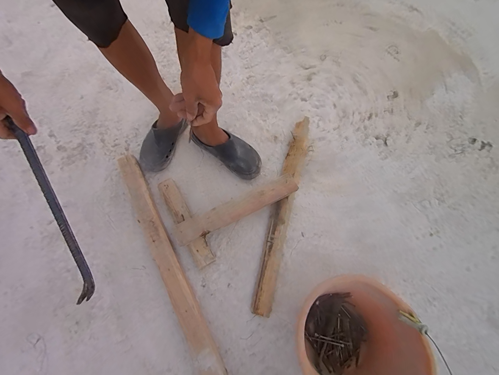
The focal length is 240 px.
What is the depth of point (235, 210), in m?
0.689
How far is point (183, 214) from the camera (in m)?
0.718
